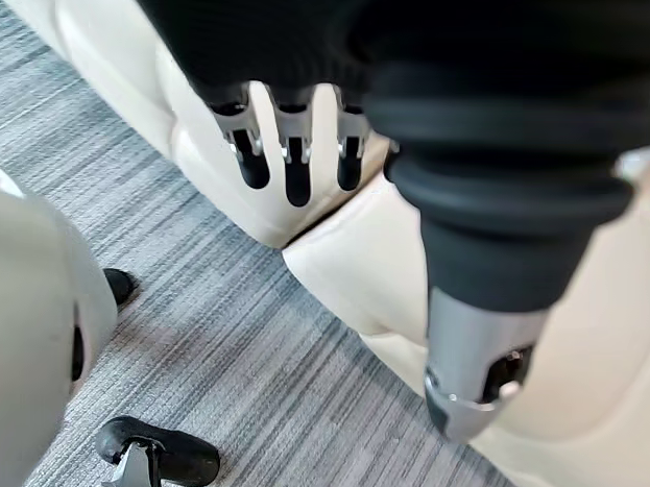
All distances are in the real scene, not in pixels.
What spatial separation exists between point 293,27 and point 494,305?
0.209ft

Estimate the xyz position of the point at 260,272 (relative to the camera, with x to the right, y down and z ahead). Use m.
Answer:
(-0.132, 0.059, 0.649)

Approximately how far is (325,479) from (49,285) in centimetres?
60.8

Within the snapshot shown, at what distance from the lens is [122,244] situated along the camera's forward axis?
0.589 meters

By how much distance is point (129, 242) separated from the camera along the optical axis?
594 millimetres

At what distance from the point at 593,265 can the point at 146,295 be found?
0.647 meters

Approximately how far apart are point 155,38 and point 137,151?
1.209 feet

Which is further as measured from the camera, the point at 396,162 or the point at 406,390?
the point at 406,390

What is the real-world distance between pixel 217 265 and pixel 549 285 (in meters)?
0.626

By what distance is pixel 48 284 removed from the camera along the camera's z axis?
182mm

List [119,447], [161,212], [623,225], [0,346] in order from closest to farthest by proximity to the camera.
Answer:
1. [0,346]
2. [623,225]
3. [119,447]
4. [161,212]

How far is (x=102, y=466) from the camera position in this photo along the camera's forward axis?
1.628 ft

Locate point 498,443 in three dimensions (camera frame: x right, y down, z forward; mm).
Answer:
(240, 278, 427)

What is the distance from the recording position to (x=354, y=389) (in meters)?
0.647

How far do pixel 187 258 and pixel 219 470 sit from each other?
0.384 meters

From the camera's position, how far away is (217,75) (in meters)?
0.074

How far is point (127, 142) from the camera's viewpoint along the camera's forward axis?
25.19 inches

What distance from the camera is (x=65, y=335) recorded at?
0.189 metres

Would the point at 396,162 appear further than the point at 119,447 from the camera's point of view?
No

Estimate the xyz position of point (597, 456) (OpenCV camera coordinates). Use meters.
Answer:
(0.291, 0.228, 0.323)

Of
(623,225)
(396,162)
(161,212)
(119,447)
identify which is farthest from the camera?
(161,212)

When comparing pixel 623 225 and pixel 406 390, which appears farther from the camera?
pixel 406 390

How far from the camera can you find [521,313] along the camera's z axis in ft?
0.203
